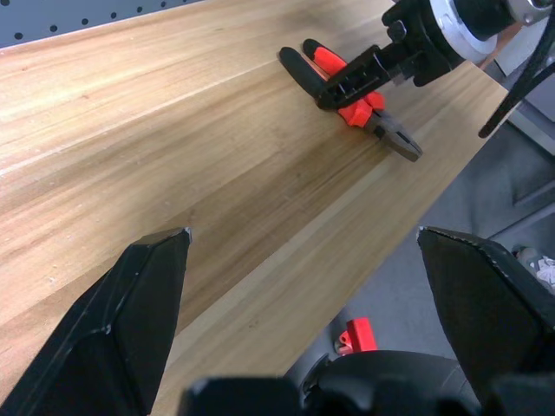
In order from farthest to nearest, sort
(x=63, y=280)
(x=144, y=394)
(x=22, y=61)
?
(x=22, y=61)
(x=63, y=280)
(x=144, y=394)

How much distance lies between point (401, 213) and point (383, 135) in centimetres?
7.2

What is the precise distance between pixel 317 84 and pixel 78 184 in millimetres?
205

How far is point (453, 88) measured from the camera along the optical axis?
0.372 metres

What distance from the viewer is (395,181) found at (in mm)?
279

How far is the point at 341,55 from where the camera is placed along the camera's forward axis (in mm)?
346

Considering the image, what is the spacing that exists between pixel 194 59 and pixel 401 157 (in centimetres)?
19.5

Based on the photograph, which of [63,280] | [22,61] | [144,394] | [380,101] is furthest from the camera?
[380,101]

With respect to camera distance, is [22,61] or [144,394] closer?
[144,394]

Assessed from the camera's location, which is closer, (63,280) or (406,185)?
(63,280)

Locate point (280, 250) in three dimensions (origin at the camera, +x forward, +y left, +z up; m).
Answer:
(0.224, -0.003, -0.027)

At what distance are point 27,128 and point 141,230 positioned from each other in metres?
0.102

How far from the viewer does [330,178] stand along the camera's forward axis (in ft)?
0.868

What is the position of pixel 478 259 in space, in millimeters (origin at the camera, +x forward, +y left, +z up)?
(76, -45, -11)

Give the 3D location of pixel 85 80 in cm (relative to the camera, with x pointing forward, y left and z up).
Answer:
(24.5, 13.8, 9.4)

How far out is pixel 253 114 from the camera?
274 mm

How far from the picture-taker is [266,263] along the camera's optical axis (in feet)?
0.713

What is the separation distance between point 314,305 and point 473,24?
20.2 centimetres

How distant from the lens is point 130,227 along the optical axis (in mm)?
204

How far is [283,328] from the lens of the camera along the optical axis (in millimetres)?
201

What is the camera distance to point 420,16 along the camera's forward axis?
221mm

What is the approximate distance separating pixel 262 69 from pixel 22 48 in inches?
7.11

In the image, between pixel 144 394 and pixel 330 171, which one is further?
pixel 330 171
